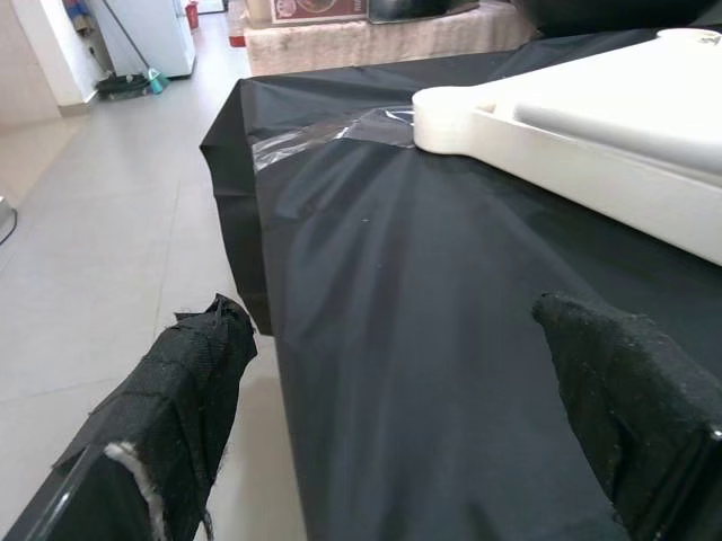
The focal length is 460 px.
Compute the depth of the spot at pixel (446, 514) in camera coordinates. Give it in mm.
approximately 136 millimeters

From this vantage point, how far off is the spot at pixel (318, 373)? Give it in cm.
approximately 18.5 centimeters

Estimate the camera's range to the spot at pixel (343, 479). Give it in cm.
approximately 14.9 centimeters

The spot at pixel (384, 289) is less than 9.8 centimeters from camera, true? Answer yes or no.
no

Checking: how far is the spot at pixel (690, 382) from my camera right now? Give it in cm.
approximately 6.5 centimeters

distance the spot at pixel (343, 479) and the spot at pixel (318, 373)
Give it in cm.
approximately 4.6 centimeters

